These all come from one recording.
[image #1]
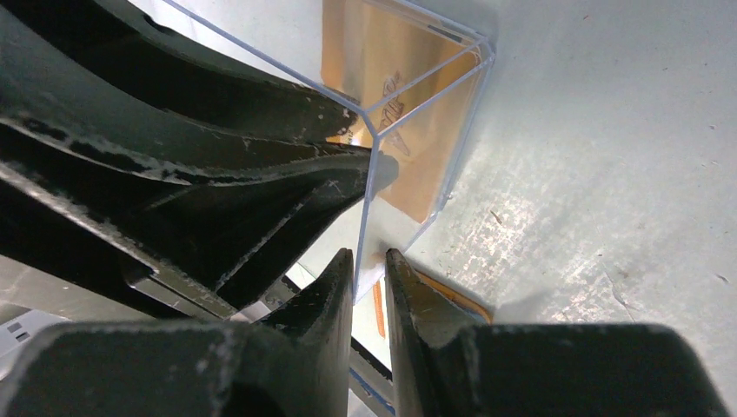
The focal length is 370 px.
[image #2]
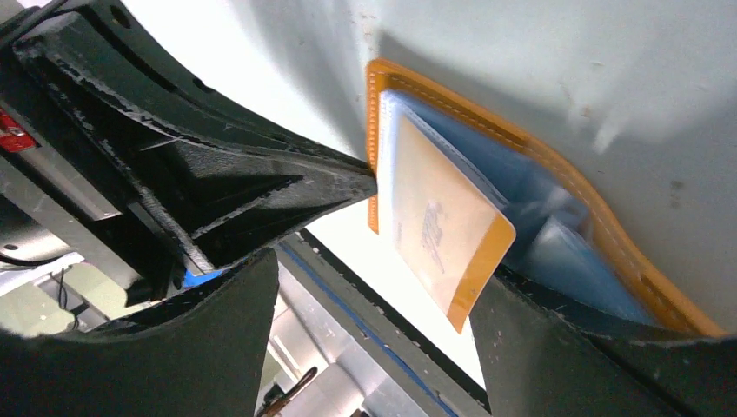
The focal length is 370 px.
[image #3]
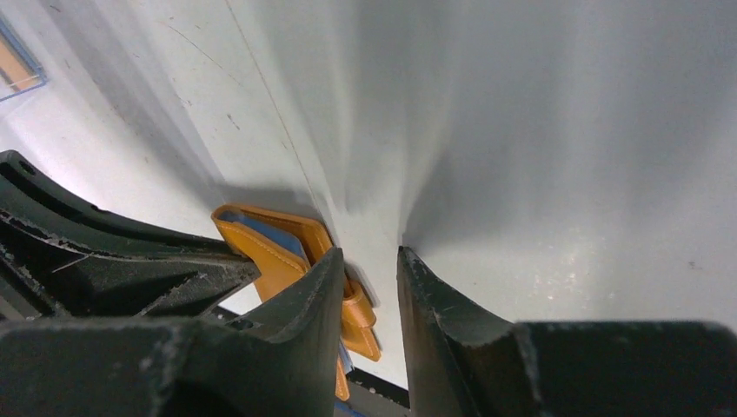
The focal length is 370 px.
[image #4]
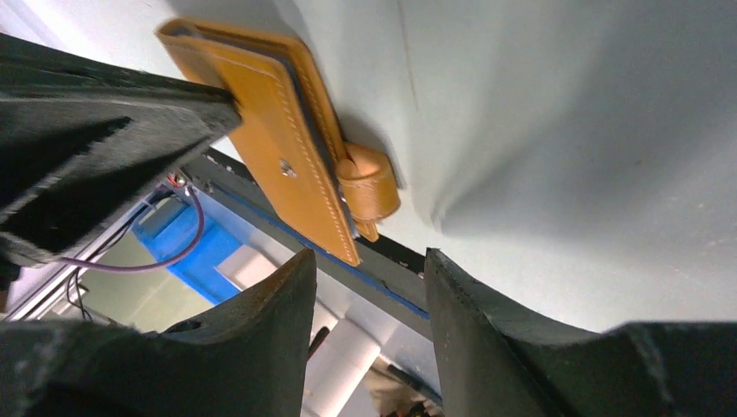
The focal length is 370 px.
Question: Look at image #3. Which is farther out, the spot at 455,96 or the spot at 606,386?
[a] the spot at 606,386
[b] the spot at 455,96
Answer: [b]

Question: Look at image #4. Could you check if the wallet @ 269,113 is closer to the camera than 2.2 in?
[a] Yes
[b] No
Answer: [b]

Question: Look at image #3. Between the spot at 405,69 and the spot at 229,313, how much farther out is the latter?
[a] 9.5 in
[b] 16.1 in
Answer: [a]

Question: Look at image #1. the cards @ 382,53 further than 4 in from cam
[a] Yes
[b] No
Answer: [a]

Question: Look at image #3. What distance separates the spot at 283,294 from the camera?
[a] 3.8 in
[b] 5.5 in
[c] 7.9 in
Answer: [a]

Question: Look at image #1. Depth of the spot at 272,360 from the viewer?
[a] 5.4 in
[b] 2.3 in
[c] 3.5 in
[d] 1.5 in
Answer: [d]

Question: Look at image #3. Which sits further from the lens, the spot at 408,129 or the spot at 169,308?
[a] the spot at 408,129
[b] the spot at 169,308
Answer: [b]

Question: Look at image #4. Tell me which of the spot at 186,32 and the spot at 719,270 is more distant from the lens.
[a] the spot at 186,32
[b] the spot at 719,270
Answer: [a]

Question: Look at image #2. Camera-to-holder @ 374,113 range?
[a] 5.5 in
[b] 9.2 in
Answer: [a]

